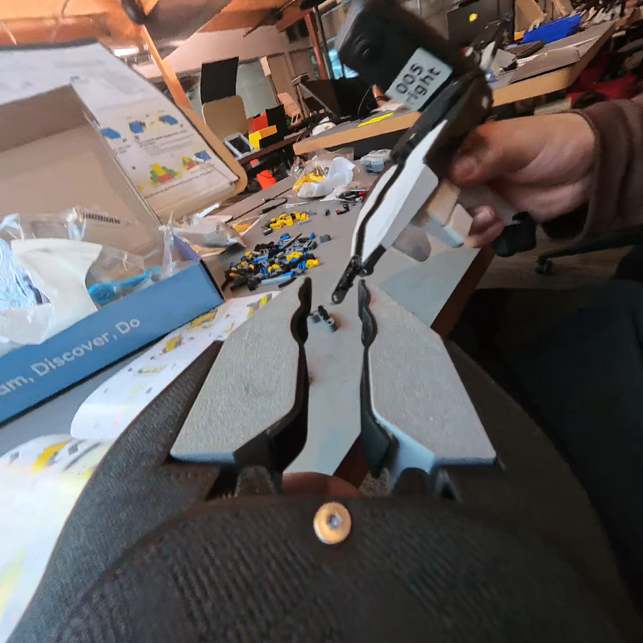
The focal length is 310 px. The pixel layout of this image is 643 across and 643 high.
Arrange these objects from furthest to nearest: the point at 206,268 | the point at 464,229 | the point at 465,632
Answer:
the point at 206,268 → the point at 464,229 → the point at 465,632

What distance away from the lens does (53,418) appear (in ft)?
0.93

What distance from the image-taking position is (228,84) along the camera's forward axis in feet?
6.19

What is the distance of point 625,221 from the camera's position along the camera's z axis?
0.22 meters

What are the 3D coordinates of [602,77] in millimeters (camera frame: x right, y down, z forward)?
(2338, -2036, 2330)

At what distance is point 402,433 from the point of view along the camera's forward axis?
0.223ft

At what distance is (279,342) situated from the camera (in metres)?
0.09

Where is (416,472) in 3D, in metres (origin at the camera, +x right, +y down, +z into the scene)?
(0.019, 0.029, 0.061)

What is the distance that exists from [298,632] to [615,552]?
0.861 ft

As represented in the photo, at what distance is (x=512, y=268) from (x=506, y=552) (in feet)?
5.06

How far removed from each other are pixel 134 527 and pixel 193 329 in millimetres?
293

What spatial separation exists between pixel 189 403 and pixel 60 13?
7.52 metres

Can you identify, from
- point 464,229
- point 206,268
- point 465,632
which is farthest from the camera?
point 206,268

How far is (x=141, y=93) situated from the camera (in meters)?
0.66

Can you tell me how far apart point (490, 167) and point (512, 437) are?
18.2 cm

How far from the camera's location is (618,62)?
7.670 feet

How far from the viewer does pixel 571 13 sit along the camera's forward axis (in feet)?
9.37

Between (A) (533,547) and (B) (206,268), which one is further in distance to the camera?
(B) (206,268)

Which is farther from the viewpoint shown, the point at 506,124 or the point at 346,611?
the point at 506,124

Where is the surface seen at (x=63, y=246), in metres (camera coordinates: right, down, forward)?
(-0.212, -0.064, 0.261)

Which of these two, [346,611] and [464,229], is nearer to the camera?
[346,611]

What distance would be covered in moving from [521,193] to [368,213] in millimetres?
126

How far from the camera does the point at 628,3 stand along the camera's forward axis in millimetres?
1862
